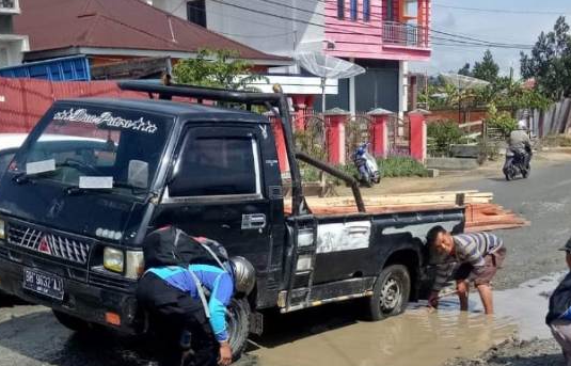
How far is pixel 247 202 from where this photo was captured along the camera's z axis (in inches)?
223

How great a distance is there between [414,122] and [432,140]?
2710 mm

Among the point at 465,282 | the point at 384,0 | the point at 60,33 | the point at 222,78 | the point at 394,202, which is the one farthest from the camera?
the point at 384,0

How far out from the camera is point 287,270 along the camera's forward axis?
6.09 metres

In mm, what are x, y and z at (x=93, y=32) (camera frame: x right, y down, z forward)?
(-4865, -3812, 19946)

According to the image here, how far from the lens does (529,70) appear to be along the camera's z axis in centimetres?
4646

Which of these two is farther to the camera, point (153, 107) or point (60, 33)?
point (60, 33)

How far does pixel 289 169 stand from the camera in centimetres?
634

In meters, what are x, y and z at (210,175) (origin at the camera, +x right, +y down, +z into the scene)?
(-0.52, -0.05, 5.52)

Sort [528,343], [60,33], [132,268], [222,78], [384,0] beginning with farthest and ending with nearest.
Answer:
[384,0] → [60,33] → [222,78] → [528,343] → [132,268]

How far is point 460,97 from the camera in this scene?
116 ft

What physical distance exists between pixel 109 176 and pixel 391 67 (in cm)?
2787

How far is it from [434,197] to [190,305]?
24.7 feet

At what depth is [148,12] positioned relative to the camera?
23926 mm

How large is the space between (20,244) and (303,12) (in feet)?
80.0

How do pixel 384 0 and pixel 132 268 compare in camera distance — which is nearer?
pixel 132 268

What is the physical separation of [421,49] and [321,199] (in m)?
22.9

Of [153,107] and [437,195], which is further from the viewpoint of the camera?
[437,195]

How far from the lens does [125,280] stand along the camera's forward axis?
493cm

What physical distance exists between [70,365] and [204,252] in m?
1.60

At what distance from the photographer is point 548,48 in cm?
4536

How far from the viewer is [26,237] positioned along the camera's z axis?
549cm

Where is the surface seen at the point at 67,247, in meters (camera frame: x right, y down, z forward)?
(-1.44, 0.42, 5.21)
